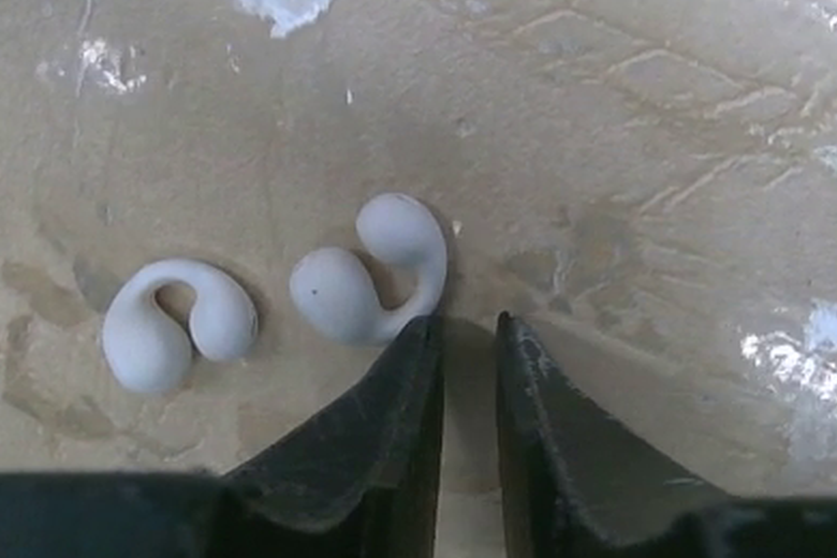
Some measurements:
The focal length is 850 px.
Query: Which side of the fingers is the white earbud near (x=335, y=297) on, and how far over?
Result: left: 2.3 cm
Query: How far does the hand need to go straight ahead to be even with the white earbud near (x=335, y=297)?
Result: 0.5 cm
